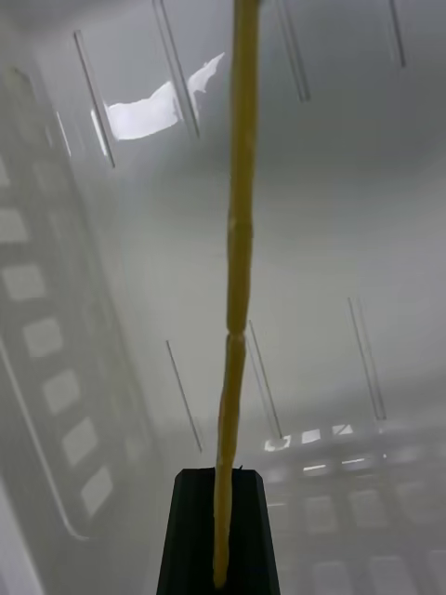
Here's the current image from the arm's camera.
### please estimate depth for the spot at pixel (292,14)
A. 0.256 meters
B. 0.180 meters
B.

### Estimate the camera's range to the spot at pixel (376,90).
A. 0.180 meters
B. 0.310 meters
A.

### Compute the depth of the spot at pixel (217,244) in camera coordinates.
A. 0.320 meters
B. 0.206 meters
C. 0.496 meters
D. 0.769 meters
B.

